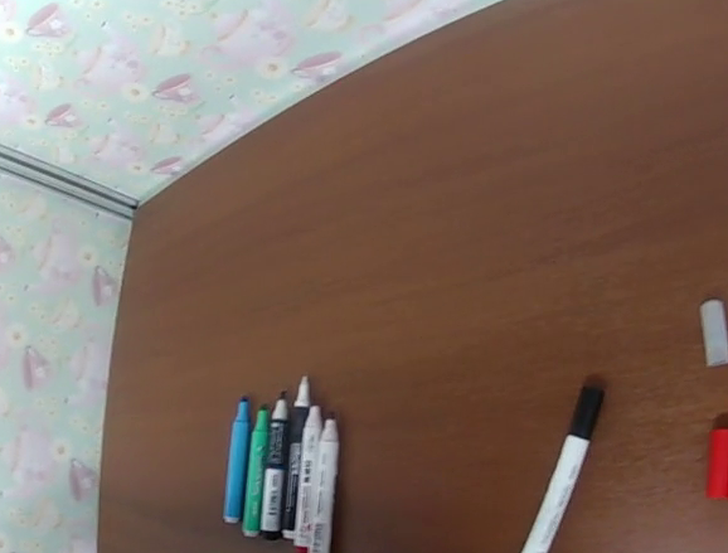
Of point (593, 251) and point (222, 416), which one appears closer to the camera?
point (593, 251)

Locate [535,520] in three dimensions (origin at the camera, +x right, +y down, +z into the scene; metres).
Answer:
(0.107, 0.146, 0.286)

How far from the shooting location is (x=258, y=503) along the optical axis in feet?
1.409

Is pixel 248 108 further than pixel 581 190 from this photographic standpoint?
Yes

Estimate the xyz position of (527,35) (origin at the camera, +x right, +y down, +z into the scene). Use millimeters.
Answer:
(146, -214, 416)

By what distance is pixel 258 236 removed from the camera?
0.568 m

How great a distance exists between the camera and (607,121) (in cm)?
34.7

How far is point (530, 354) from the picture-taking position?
33.8 centimetres

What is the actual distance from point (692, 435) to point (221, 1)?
56.5 centimetres

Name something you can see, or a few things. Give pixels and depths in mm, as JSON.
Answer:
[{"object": "brown table", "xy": [403, 207], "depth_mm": 448}, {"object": "capped white pen", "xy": [553, 500], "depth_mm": 281}]

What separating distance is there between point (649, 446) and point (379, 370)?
0.216m

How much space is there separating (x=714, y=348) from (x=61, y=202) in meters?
0.888

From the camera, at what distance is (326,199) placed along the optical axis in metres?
0.515

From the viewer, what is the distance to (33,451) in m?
0.642

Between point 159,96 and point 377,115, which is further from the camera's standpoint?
point 159,96

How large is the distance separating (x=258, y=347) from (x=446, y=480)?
0.243m

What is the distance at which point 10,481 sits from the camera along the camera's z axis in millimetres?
598

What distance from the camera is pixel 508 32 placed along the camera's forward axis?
1.414 ft
